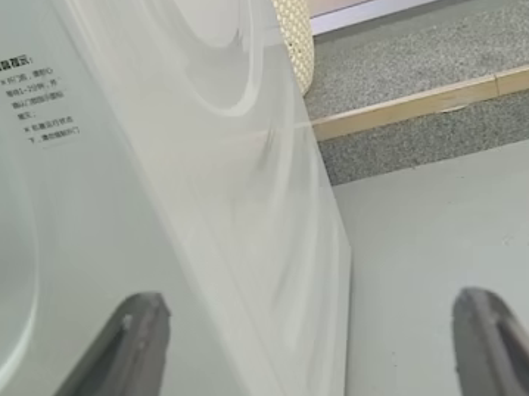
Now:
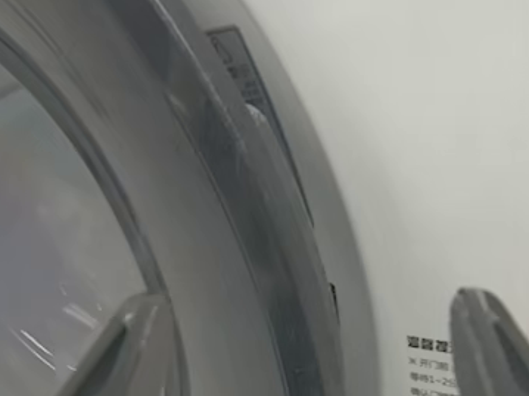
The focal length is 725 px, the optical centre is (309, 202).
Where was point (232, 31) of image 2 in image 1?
out of view
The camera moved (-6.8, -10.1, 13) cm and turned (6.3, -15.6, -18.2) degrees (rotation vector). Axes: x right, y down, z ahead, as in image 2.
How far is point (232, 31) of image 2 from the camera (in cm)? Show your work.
Same point in image 1: out of view, so can't triangulate
Depth by eye ≈ 23.0 cm
